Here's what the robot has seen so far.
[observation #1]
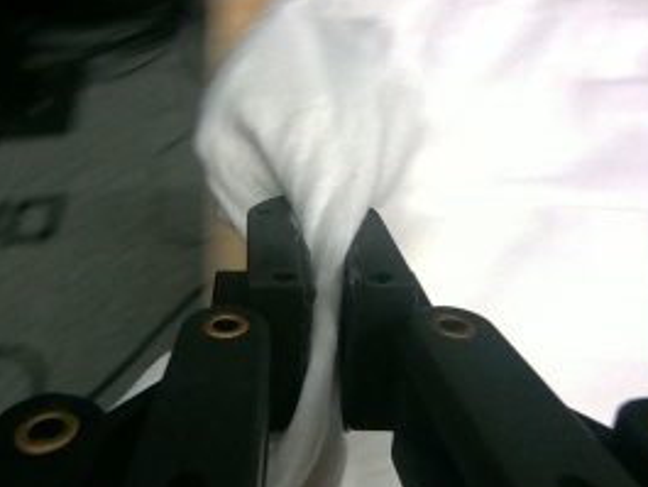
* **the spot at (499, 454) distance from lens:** 5.4 cm
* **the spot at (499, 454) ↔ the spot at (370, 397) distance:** 3.3 cm
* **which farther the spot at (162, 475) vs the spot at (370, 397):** The spot at (370, 397)
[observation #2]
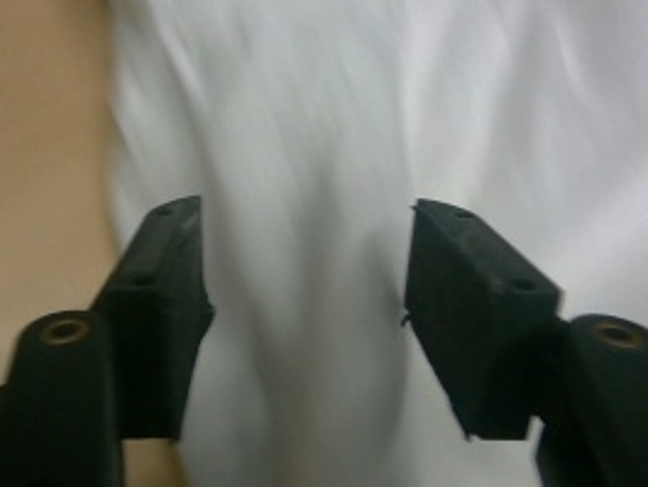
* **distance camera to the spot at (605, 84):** 22.3 cm
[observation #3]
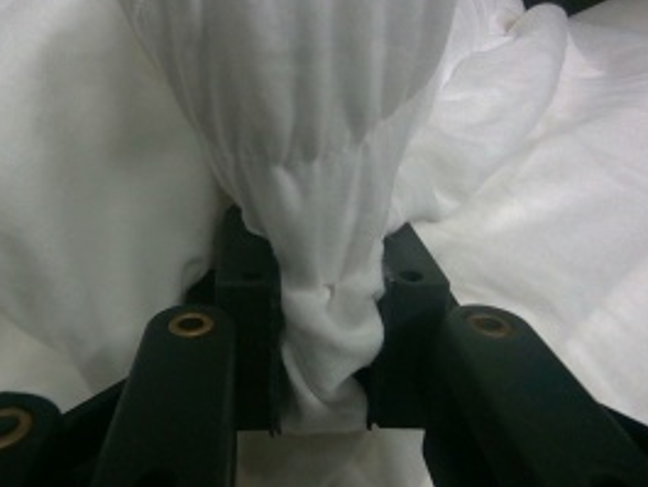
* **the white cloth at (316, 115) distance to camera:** 7.2 cm
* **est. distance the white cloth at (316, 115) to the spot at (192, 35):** 2.0 cm
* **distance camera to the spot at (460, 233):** 12.9 cm
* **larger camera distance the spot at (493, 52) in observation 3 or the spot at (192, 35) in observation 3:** The spot at (493, 52) in observation 3
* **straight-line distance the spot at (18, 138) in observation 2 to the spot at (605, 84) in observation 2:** 22.6 cm
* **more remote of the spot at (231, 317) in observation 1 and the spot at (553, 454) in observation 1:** The spot at (231, 317) in observation 1
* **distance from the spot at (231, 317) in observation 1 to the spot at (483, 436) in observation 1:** 3.6 cm
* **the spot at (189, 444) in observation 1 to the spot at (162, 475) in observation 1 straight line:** 0.5 cm
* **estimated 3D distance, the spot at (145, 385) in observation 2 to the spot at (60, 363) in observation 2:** 1.6 cm
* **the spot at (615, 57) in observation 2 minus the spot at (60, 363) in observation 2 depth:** 17.3 cm
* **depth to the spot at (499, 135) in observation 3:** 12.9 cm
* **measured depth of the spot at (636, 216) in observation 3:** 16.2 cm
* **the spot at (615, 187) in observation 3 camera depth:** 15.7 cm
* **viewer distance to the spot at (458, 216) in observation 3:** 13.0 cm
